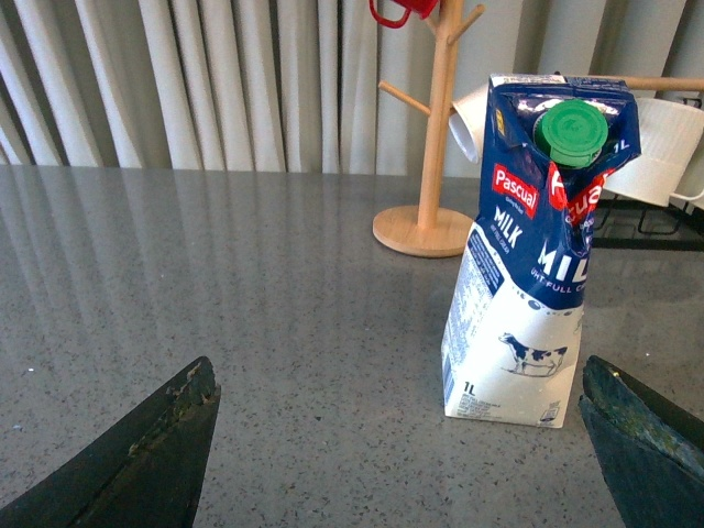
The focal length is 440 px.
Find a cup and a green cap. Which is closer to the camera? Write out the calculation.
Cup: at (671, 125), depth ≈ 42.8 cm
Green cap: at (573, 129), depth ≈ 20.0 cm
Compare the depths: 20.0 < 42.8
Answer: green cap
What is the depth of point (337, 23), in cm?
61.4
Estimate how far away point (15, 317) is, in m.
0.364
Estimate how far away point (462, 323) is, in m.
0.282
